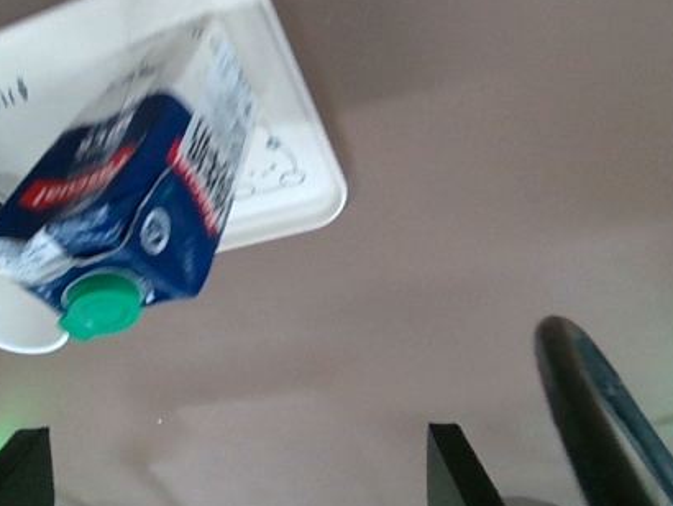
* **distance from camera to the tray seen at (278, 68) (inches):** 16.1
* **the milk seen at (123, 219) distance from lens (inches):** 9.8
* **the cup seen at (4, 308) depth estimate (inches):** 19.6
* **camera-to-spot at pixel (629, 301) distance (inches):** 21.8
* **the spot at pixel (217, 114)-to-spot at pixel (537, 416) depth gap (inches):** 12.9
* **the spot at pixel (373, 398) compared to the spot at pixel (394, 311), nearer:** spot at pixel (394, 311)
